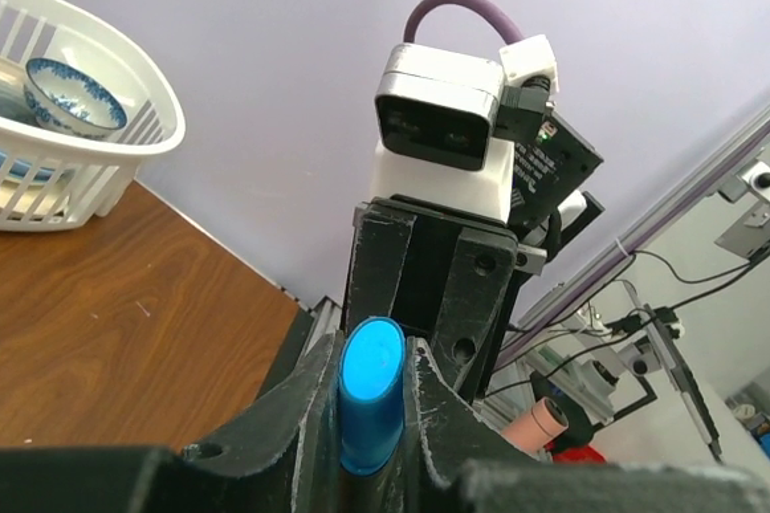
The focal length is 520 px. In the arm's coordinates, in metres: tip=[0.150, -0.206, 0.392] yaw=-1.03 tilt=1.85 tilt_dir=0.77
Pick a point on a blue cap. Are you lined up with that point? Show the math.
Blue cap: pixel (374, 353)
Spot straight below the gripper: below the image
Offset right in the image ≈ -0.006 m
Offset up in the image ≈ -0.020 m, ignoring height (the point only appears above the landing spot because of the viewpoint)
Image right, in the arm's axes = (cos(yaw), sin(yaw)) = (cos(-1.03), sin(-1.03)) = (0.515, -0.857)
Image up, in the arm's axes = (-sin(yaw), cos(yaw)) = (0.857, 0.515)
Move = offset right × image right + offset up × image up = -0.006 × (0.515, -0.857) + (-0.020) × (0.857, 0.515) = (-0.020, -0.005) m
New position = tip + move = (0.150, -0.206) + (-0.020, -0.005) = (0.130, -0.211) m
Length of the move = √((-0.020)² + (-0.005)²) = 0.021 m
Lined up (within 0.02 m)? 0.021 ≥ 0.02, so no
